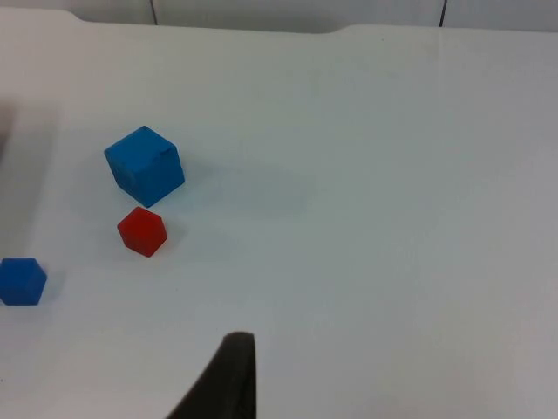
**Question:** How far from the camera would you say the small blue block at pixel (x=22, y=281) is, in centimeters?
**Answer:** ~43.8 cm.

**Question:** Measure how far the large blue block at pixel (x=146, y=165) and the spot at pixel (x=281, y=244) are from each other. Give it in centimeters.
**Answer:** ~14.4 cm.

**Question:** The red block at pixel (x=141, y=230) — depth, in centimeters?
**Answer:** ~46.7 cm.

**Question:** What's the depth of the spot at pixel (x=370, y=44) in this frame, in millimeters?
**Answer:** ~694 mm.

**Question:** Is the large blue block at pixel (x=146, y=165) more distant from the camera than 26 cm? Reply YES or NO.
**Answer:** YES.

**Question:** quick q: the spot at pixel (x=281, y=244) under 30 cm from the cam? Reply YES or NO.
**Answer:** NO.

